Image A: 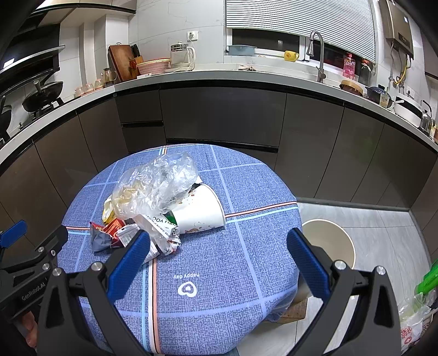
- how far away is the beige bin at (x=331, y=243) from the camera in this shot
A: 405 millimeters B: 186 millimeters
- A: 405 millimeters
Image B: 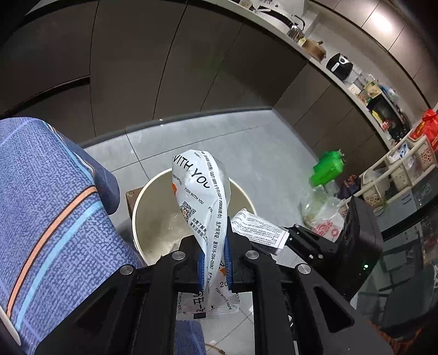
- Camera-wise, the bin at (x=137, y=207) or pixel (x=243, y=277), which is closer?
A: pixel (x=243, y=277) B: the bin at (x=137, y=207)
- A: pixel (x=243, y=277)
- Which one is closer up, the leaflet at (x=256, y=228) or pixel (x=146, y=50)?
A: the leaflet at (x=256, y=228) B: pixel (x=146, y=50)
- A: the leaflet at (x=256, y=228)
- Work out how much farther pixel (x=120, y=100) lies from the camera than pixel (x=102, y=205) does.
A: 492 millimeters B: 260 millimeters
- A: 492 millimeters
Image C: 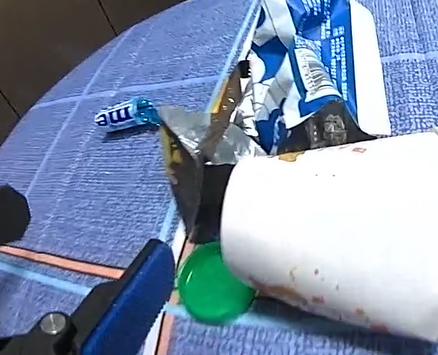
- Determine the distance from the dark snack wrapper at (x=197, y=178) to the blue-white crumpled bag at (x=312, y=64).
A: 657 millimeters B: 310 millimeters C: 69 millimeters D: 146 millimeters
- C: 69 millimeters
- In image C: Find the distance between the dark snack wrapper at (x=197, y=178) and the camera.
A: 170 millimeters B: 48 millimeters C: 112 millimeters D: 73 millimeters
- A: 170 millimeters
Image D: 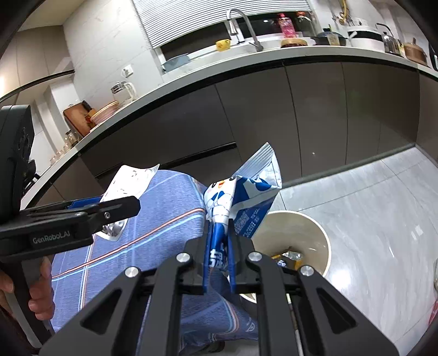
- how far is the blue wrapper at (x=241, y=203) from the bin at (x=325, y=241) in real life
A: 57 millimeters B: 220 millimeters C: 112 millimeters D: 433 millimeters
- B: 220 millimeters
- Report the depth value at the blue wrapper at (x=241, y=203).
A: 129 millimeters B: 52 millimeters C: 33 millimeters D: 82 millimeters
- A: 129 millimeters
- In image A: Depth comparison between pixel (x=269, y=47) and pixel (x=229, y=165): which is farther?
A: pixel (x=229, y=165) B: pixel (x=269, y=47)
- B: pixel (x=269, y=47)
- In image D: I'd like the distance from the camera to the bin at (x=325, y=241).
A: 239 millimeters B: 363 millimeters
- A: 239 millimeters
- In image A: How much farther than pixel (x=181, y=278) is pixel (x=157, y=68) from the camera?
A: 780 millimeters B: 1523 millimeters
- A: 780 millimeters
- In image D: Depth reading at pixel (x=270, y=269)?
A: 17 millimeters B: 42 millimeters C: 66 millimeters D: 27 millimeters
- C: 66 millimeters
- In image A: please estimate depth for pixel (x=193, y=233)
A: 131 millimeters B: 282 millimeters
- B: 282 millimeters
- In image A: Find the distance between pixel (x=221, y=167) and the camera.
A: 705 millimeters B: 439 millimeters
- B: 439 millimeters
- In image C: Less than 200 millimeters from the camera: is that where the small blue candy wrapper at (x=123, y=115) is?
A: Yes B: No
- B: No
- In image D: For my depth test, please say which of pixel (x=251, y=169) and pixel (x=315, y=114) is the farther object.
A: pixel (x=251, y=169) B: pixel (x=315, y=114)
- B: pixel (x=315, y=114)
